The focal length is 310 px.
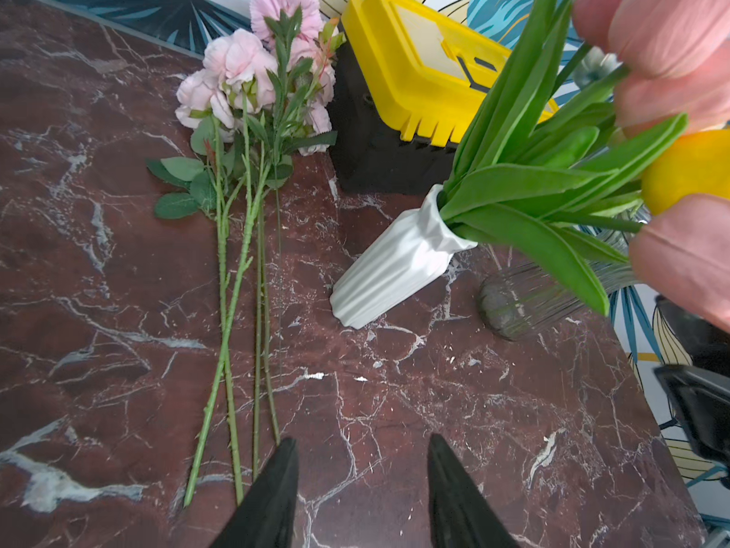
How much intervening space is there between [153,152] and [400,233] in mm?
289

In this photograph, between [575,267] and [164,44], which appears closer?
[575,267]

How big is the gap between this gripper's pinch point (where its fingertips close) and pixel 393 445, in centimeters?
26.6

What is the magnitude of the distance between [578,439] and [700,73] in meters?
0.522

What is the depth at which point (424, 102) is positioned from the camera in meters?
0.324

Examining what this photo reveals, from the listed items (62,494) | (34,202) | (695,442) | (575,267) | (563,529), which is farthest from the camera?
(563,529)

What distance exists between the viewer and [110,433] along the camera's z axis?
0.228 metres

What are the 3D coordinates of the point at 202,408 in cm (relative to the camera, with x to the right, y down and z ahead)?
(-13.9, 10.8, 26.2)

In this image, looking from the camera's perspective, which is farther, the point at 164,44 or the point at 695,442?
the point at 164,44

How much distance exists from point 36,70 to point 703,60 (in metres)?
0.507

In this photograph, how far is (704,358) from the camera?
0.654 ft

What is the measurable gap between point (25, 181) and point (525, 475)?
2.010 feet

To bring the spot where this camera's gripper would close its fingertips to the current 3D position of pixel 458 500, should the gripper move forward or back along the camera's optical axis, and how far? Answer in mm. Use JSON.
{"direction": "back", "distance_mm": 27}

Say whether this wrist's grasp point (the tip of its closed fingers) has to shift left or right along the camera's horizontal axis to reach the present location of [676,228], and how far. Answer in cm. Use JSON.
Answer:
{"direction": "right", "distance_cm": 11.2}

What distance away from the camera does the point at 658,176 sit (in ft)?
0.433

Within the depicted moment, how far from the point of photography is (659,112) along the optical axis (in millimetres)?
122

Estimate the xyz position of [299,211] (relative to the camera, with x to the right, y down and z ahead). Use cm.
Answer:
(-8.5, -7.5, 39.4)

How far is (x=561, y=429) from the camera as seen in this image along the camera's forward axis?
0.468m

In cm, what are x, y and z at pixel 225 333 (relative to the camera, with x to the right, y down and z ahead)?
(-12.2, 4.9, 26.7)

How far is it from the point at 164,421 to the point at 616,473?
0.637 meters

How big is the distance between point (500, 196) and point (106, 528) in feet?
1.066

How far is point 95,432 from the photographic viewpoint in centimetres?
22.4

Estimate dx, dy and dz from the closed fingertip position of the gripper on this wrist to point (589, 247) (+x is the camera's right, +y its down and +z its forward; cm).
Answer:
(11.7, -6.3, 6.5)

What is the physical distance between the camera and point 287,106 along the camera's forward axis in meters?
0.324

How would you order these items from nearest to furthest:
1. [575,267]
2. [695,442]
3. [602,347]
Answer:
[575,267], [695,442], [602,347]

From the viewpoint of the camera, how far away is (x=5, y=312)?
0.741 ft

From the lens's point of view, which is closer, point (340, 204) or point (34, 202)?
point (34, 202)
